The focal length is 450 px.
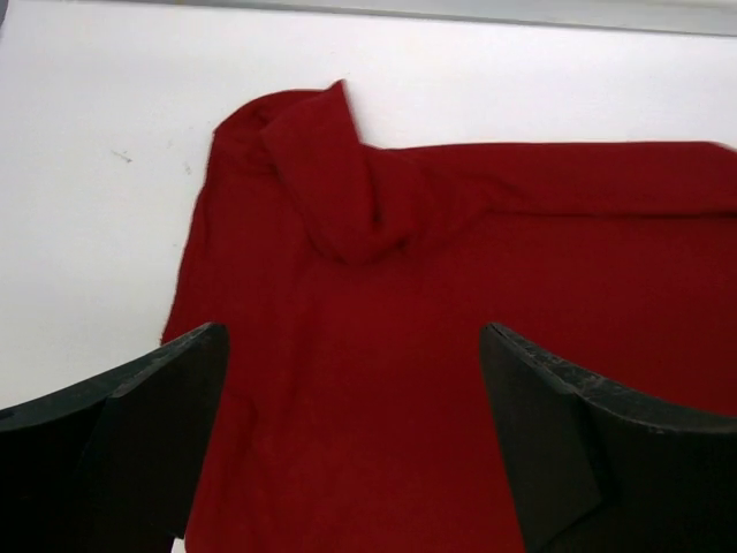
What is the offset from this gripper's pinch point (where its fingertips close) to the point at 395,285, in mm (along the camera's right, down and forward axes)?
(22, -15, 158)

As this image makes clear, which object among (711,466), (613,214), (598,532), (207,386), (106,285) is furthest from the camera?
(106,285)

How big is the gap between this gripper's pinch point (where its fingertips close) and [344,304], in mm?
161

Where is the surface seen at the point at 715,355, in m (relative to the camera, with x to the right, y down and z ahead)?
(0.223, 0.047, 0.289)

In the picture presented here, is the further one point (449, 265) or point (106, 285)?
point (106, 285)

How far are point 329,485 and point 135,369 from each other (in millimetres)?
230

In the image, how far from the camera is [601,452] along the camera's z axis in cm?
7.2

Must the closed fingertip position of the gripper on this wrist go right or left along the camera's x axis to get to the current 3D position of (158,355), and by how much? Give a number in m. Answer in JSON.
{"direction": "left", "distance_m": 0.047}

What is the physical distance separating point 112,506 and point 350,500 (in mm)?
239

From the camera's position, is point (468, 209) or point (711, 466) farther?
point (468, 209)

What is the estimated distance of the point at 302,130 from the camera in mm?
321

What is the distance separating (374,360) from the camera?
30.8 cm

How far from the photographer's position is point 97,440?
80 millimetres

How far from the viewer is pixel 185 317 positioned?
32.2 cm

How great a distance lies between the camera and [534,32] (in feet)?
1.071

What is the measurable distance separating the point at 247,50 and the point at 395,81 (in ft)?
0.390

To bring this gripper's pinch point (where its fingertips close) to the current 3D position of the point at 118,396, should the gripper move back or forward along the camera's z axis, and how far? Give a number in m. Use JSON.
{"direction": "back", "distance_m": 0.063}

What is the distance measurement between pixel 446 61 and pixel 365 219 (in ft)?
0.446

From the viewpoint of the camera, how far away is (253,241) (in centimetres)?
32.3

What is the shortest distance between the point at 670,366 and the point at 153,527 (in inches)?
12.21

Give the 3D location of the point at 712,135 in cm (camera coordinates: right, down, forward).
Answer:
(23.4, -10.2, 30.7)

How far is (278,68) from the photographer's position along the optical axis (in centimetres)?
34.1

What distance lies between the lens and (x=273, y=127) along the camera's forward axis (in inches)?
12.79

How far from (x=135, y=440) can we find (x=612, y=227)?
1.014 feet

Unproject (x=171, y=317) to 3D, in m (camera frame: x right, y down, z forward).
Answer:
(-0.145, 0.025, 0.324)

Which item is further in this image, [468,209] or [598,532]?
[468,209]

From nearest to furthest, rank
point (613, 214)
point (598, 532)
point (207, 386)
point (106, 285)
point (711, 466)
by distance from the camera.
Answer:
point (711, 466), point (598, 532), point (207, 386), point (613, 214), point (106, 285)
